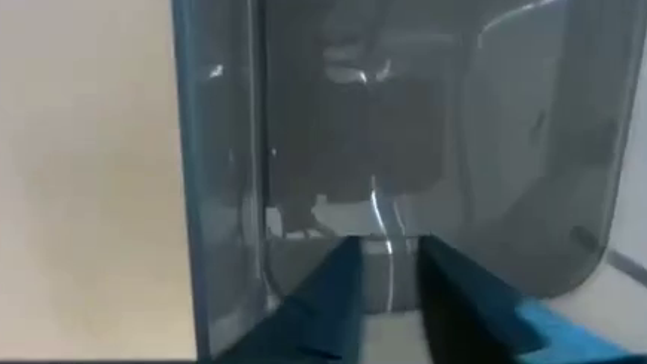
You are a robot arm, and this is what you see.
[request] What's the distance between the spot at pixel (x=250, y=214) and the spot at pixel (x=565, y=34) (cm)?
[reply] 11.4 cm.
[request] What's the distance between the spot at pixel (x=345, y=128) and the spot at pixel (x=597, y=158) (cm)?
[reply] 9.0 cm.
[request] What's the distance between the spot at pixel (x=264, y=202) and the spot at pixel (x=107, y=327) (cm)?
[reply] 6.2 cm.
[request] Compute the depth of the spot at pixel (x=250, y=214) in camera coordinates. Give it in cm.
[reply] 14.6 cm.
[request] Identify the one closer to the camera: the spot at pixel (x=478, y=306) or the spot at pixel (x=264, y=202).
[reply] The spot at pixel (x=478, y=306).
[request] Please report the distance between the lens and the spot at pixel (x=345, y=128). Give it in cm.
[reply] 14.4 cm.
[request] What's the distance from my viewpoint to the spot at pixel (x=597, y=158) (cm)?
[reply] 16.1 cm.
